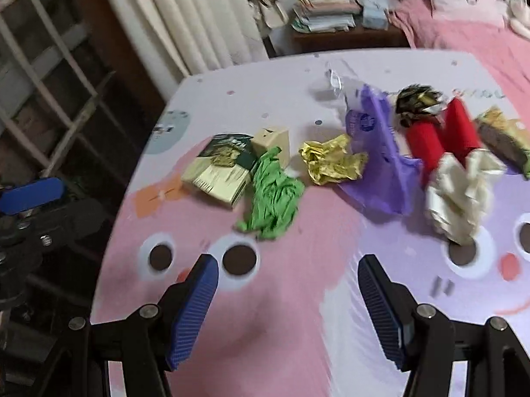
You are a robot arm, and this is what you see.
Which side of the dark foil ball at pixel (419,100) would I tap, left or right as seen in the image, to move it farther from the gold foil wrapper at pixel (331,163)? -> Left.
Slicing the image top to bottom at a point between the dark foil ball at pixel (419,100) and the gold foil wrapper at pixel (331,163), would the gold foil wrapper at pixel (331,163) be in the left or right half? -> Left.
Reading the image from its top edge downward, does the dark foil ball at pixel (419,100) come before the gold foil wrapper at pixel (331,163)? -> Yes.
